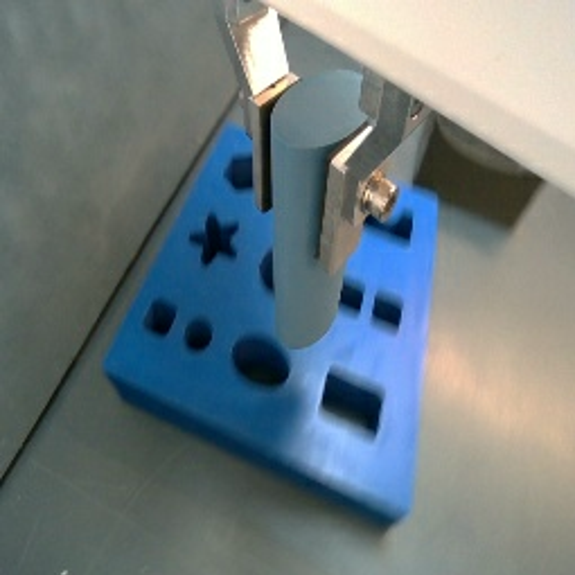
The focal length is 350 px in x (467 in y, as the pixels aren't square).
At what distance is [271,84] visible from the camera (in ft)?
0.443

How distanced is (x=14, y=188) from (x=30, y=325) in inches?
3.28

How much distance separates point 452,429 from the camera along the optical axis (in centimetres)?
30.2

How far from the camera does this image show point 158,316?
29.2cm

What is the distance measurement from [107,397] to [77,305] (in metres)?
0.068

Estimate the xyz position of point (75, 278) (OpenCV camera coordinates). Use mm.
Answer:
(-187, -6, 306)

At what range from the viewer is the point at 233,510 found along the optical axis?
0.867ft

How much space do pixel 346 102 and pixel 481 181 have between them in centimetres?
31.6

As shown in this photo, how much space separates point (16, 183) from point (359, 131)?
0.287 metres

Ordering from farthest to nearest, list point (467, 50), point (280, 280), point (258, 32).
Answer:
point (280, 280) → point (258, 32) → point (467, 50)

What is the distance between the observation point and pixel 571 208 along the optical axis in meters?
0.426

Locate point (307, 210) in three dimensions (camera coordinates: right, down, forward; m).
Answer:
(0.008, -0.022, 0.136)

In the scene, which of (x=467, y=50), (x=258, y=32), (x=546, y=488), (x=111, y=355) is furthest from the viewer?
(x=546, y=488)

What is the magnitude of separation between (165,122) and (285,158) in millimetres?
314

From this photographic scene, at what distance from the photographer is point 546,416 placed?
0.312 meters

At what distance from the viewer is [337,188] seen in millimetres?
118

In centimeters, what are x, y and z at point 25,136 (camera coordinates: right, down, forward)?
(-21.5, -9.3, 28.5)

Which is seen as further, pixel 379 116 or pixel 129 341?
pixel 129 341

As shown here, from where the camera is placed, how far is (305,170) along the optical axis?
124mm

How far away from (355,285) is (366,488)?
123mm

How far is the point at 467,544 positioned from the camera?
26.5cm

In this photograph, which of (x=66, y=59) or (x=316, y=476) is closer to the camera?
(x=316, y=476)

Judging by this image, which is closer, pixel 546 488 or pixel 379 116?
pixel 379 116
